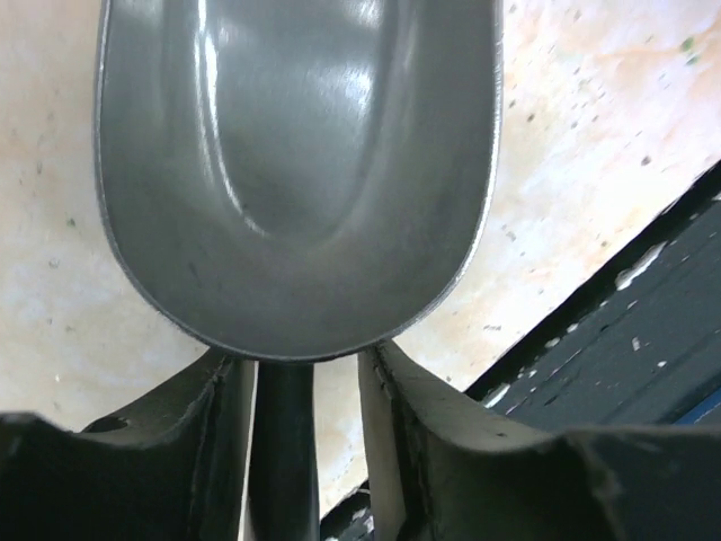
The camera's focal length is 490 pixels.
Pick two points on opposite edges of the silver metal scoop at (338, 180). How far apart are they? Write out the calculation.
True span ≈ 8.1 cm
Edge pixels: (98, 180), (491, 180)
Apparent span = 491 - 98 = 393 px
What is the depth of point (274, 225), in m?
0.13
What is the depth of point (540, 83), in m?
0.13
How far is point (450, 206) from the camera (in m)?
0.11
